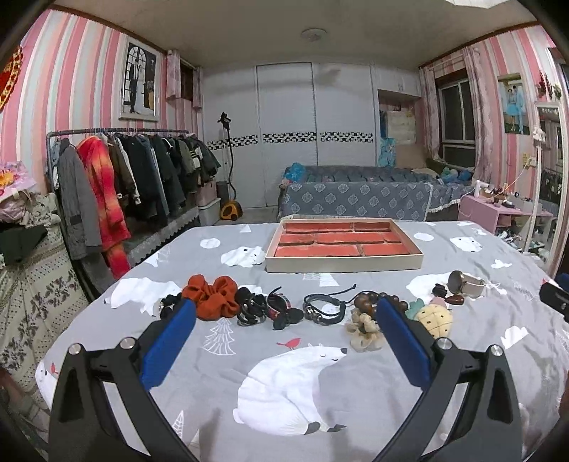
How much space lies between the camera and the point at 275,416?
0.16m

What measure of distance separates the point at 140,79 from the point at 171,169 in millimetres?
1317

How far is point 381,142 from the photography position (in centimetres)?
324.6

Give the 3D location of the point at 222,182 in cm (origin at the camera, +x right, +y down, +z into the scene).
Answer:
(-100.8, -81.9, 337.0)

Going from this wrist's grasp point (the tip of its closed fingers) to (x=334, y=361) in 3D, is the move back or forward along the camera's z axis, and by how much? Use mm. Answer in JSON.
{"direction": "forward", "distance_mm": 95}

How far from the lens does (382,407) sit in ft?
0.50

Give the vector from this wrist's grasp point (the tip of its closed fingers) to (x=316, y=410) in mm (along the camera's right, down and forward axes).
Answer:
(32, 144, 34)

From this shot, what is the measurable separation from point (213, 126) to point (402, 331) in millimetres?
3963

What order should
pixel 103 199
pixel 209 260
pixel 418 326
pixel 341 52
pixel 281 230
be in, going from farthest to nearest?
pixel 341 52 → pixel 103 199 → pixel 281 230 → pixel 209 260 → pixel 418 326

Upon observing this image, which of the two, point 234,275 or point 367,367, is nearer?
point 367,367

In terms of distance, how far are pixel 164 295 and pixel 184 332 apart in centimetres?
34.0

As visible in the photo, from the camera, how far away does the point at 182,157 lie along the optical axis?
1.97 m

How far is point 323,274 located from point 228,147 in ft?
11.44

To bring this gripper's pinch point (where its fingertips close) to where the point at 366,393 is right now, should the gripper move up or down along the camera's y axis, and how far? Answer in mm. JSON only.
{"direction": "down", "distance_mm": 136}

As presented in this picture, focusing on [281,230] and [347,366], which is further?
[281,230]

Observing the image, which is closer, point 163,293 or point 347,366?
point 347,366

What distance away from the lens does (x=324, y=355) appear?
9.29 inches

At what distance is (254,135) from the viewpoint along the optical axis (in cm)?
336.6

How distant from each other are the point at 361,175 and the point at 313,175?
0.71 m

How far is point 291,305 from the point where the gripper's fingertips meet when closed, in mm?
194

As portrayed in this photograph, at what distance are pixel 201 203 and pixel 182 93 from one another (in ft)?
5.96

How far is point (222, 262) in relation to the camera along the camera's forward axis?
480 mm

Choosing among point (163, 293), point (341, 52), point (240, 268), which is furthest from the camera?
point (341, 52)

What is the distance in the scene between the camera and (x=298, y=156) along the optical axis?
345.0cm

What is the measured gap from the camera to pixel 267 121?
128.54 inches

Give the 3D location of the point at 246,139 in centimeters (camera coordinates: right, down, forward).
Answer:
(-64.7, -156.8, 339.1)

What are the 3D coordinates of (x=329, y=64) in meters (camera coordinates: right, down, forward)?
(0.736, -2.808, 2.801)
